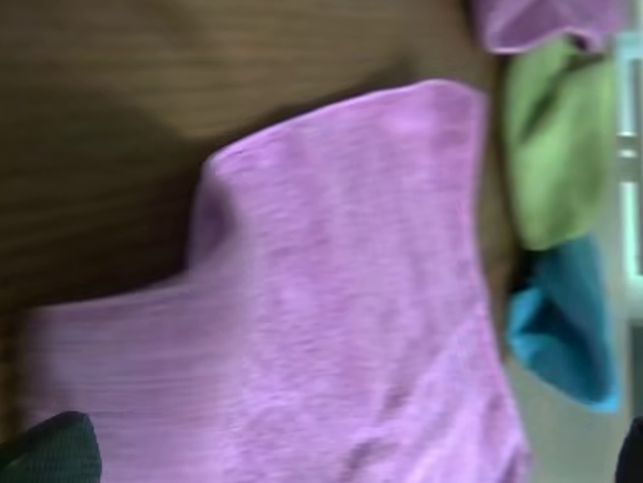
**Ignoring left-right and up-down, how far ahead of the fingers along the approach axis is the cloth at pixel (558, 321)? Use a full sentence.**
Looking down the gripper's axis, the fingertips are behind the cloth at pixel (558, 321) by 0.280 meters.

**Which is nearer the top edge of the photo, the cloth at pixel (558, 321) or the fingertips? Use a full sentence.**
The cloth at pixel (558, 321) is nearer the top of the photo than the fingertips.

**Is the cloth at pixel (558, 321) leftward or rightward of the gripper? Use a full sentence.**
To line up with the cloth at pixel (558, 321), the gripper must shift right.

